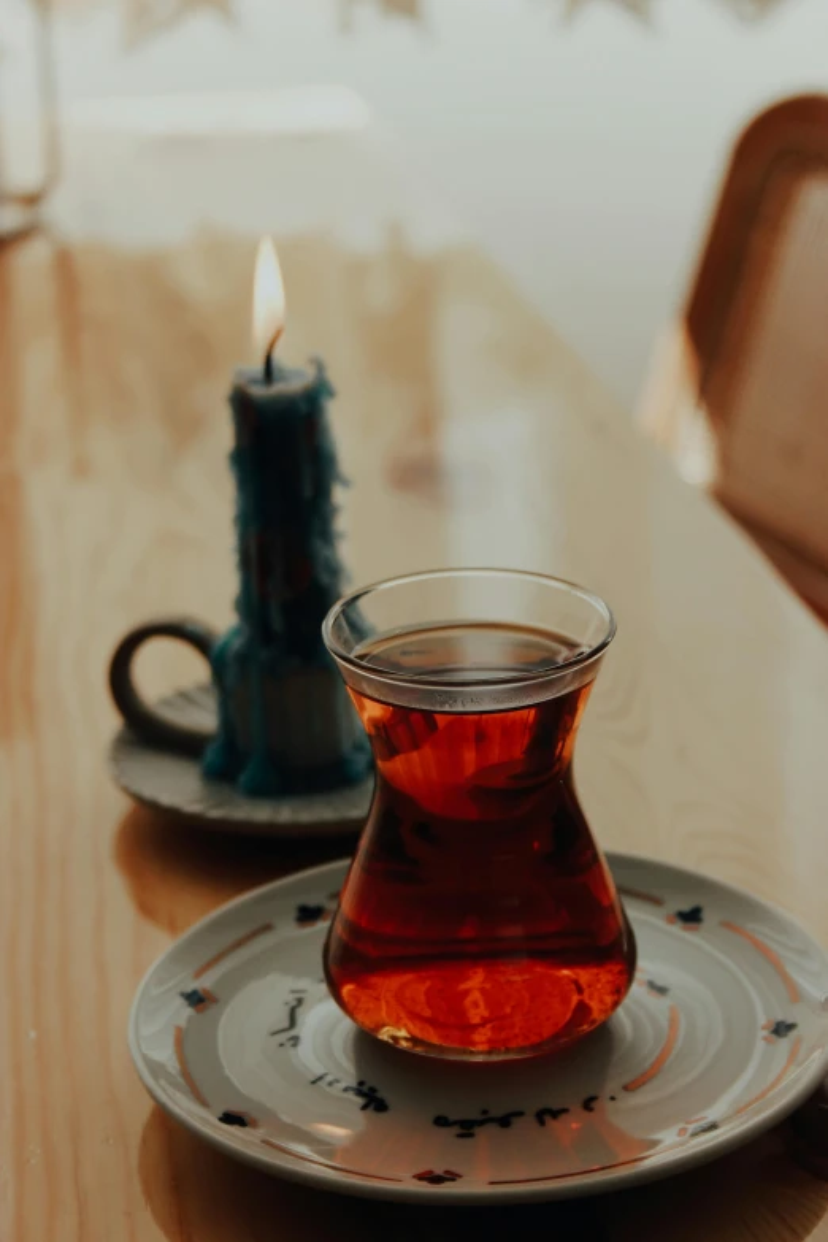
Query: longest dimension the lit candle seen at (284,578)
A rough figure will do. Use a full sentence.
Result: The physical length of the lit candle seen at (284,578) comes to roughly 13 centimetres.
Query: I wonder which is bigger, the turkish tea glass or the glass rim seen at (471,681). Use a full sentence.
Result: Of the two objects, the turkish tea glass and the glass rim seen at (471,681), the larger is the turkish tea glass.
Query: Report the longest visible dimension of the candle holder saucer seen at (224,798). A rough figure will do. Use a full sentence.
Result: The physical length of the candle holder saucer seen at (224,798) comes to roughly 6 centimetres.
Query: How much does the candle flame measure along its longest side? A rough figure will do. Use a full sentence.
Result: The true length of the candle flame, not its pixel size, is 3 centimetres.
